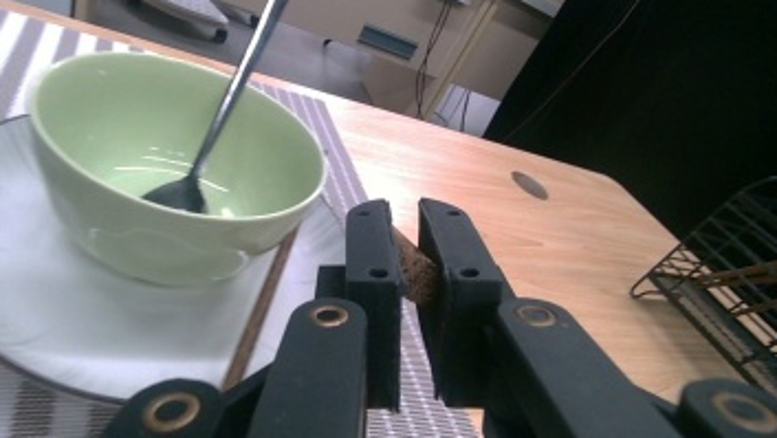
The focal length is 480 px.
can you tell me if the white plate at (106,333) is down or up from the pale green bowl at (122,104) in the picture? down
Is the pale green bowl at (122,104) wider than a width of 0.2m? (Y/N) N
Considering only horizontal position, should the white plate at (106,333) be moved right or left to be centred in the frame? right
